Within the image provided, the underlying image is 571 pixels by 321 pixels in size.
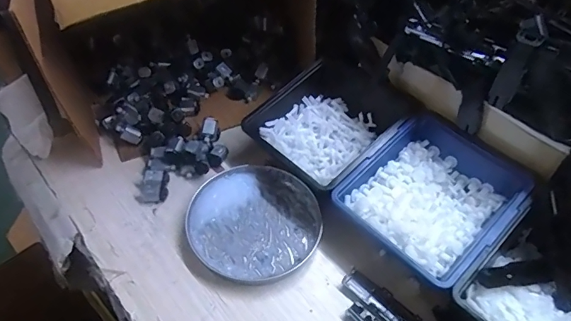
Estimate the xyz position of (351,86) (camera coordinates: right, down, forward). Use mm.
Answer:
(86, -97, 546)

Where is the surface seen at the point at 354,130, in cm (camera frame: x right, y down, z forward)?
(8.8, -3.8, 53.3)

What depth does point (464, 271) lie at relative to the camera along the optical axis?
38.0 cm

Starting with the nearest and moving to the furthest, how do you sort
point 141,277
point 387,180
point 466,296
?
point 466,296 → point 141,277 → point 387,180

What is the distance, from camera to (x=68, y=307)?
85.6cm

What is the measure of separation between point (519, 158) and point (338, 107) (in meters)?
0.22

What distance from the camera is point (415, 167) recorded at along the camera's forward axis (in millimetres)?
478

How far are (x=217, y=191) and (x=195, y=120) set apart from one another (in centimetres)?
12.6

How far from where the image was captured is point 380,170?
0.47 meters

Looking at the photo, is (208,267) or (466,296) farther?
(208,267)

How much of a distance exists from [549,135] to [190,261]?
380 mm

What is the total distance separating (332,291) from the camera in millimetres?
422

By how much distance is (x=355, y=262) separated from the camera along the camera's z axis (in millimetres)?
433

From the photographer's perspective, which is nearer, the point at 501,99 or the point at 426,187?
the point at 501,99

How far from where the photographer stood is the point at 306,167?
488 millimetres

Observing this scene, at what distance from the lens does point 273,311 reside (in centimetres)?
40.3

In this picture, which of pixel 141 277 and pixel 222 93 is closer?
pixel 141 277

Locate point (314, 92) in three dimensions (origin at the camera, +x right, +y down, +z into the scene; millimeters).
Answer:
(39, -90, 551)

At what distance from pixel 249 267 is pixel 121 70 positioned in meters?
0.34

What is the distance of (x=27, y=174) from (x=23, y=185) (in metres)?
0.01

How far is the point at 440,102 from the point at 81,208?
429mm

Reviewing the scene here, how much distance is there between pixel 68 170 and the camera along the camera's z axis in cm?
50.6

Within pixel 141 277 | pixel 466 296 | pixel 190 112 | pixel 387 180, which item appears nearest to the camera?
pixel 466 296
